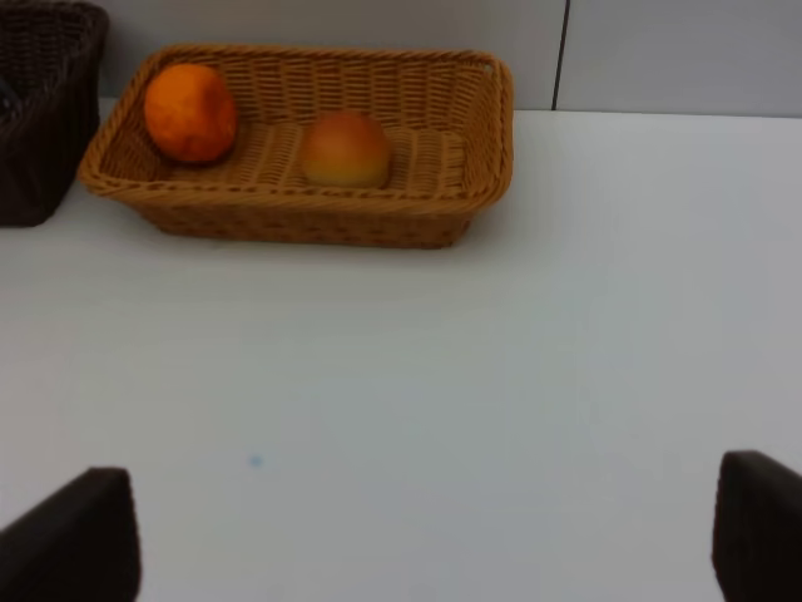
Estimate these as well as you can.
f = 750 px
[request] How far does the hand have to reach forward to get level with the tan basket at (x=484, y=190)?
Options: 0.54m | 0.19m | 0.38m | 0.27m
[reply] 0.38m
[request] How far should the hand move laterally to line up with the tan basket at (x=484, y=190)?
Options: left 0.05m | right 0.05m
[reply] right 0.05m
